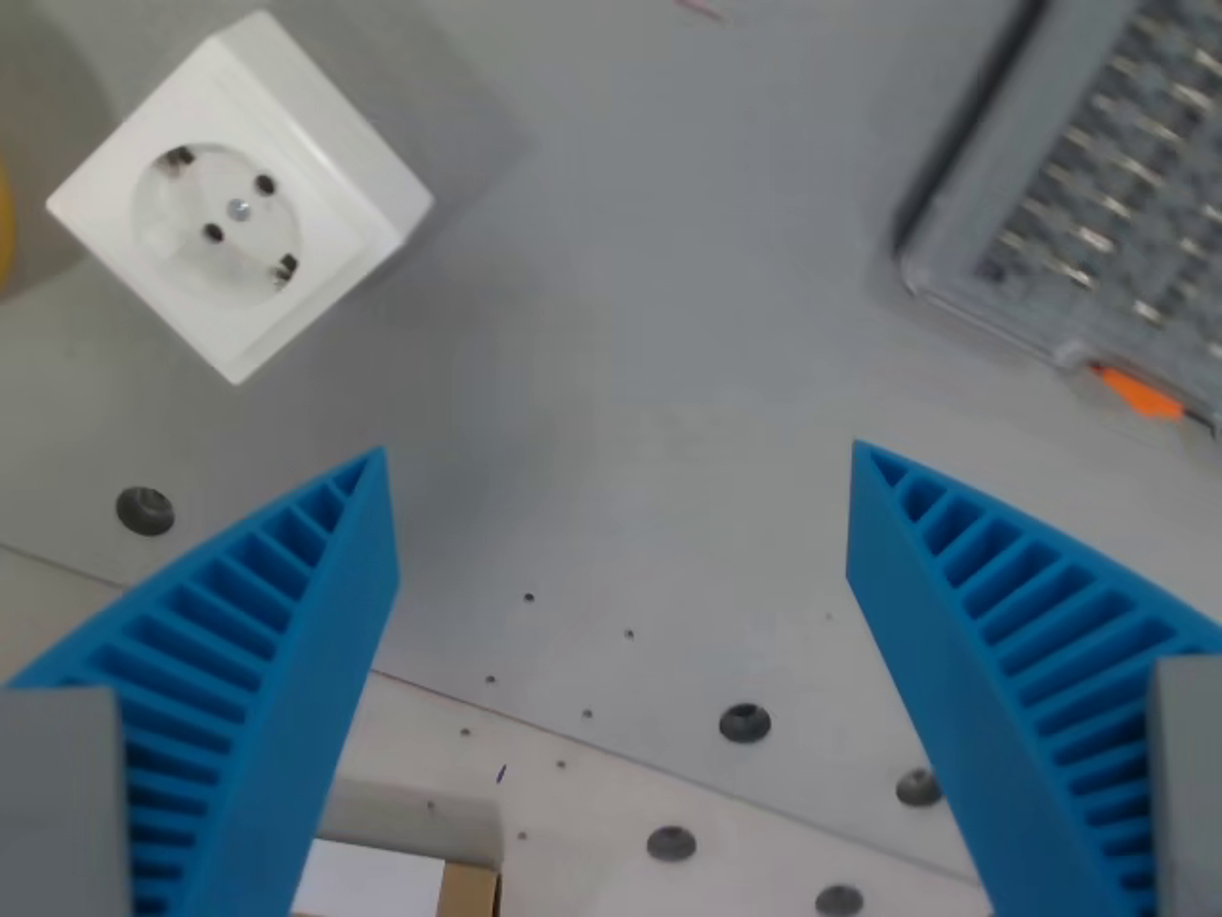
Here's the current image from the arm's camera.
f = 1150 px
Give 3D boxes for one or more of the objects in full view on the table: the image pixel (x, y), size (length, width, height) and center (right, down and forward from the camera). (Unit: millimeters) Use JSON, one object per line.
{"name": "white power socket", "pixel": [245, 195], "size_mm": [61, 61, 50], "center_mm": [-90, -67, 298]}

